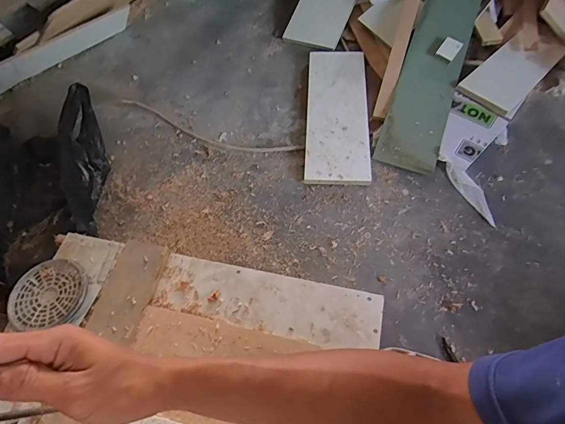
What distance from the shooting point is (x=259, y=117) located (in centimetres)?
108.6

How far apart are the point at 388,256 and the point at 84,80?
3.607 ft

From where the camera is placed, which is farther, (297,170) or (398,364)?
(297,170)

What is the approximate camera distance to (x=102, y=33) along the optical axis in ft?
4.207

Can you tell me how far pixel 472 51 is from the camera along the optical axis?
106.7cm

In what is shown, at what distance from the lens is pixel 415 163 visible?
3.130 ft

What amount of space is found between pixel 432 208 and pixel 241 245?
0.465 metres

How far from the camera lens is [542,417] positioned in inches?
9.77

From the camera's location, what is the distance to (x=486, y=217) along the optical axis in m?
0.878

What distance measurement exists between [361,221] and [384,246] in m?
0.083

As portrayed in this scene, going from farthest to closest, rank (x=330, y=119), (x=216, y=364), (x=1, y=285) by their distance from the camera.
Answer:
(x=330, y=119)
(x=1, y=285)
(x=216, y=364)

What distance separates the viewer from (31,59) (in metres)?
1.146

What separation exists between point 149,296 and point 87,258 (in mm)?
141

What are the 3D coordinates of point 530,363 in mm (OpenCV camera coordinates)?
(184, 112, 277)

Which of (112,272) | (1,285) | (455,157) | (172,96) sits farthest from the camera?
(172,96)

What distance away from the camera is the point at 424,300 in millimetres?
792

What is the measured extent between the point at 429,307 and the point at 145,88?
101.2 centimetres

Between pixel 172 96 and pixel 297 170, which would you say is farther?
pixel 172 96

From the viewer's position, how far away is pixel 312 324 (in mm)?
567

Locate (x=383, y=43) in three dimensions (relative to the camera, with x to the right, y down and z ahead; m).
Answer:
(0.305, -0.511, 1.134)

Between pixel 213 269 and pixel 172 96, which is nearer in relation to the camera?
pixel 213 269

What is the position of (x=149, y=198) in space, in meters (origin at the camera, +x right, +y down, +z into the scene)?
(-0.342, -0.036, 0.964)

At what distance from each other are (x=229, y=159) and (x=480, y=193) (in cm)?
63.7
